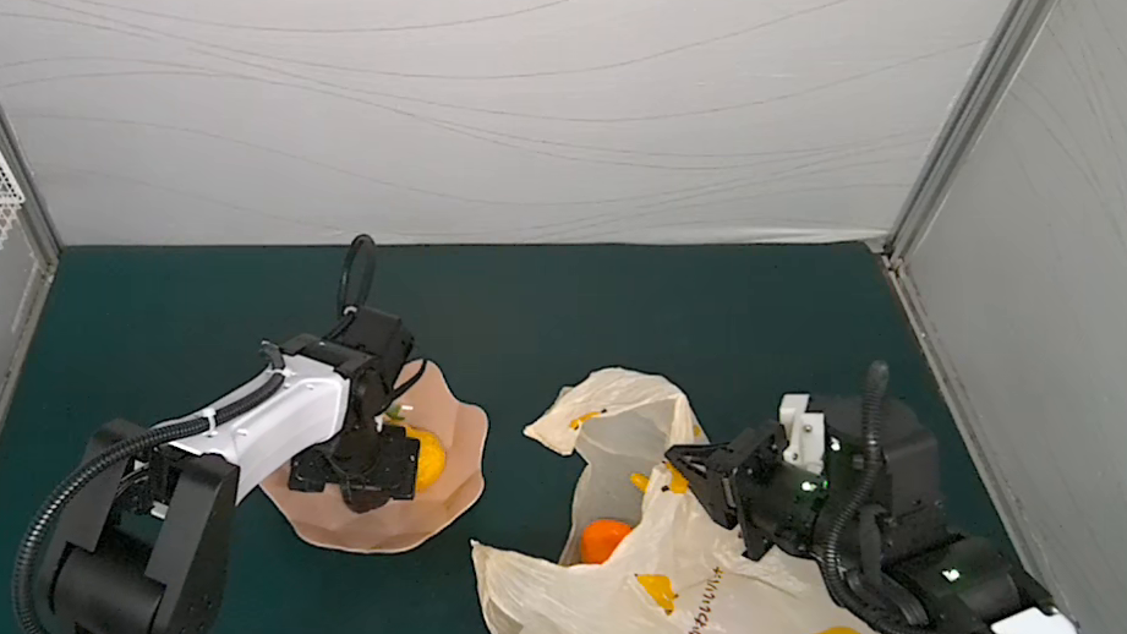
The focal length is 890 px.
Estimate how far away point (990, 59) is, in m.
1.045
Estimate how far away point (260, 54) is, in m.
1.047
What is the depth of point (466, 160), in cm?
116.9
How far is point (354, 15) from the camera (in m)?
0.995
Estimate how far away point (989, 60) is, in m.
1.045
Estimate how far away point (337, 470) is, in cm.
84.6
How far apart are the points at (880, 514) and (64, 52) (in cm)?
96.1
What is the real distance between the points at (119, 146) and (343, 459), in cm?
58.9
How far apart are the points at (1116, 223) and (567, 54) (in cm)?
58.8
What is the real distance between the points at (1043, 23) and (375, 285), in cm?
80.4
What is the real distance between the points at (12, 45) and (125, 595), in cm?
77.4
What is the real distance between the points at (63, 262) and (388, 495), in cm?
66.6
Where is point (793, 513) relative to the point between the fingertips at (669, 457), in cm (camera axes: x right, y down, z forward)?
6.0, 2.4, -12.5
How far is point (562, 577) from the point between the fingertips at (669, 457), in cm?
14.7
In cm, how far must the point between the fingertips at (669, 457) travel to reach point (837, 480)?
18.9
